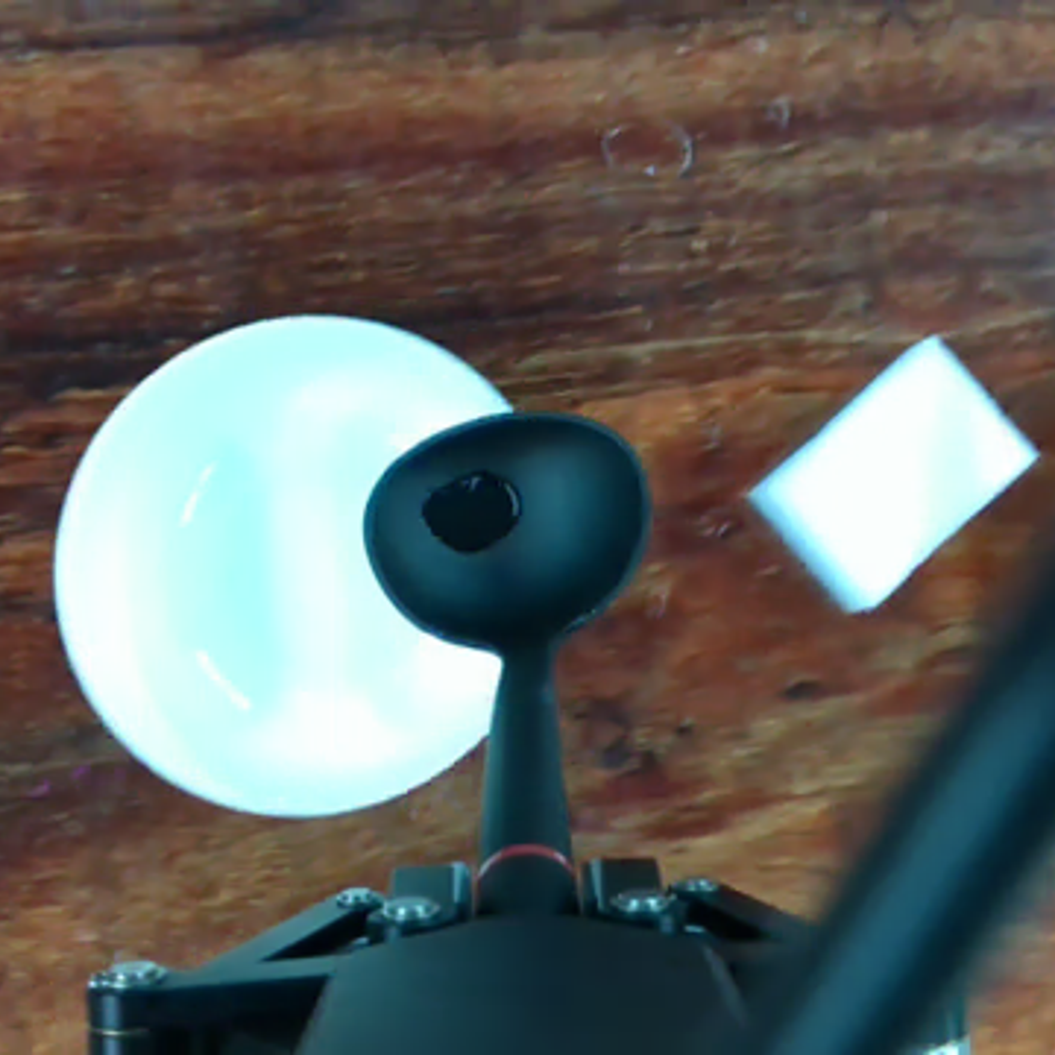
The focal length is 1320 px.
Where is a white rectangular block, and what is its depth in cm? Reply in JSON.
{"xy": [918, 455], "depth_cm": 57.3}
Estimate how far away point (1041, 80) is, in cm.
61.9
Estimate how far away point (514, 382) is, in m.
0.586
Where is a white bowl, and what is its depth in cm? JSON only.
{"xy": [268, 684], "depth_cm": 55.5}
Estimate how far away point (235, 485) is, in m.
0.556
